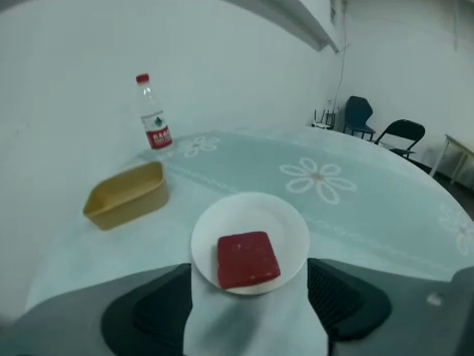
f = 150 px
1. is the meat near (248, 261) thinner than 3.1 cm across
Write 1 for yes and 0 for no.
0
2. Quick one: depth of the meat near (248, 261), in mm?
Around 150 mm.
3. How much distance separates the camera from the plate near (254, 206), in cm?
I'd estimate 23.6 cm.
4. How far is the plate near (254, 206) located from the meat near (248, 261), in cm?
Estimated: 10.0 cm.
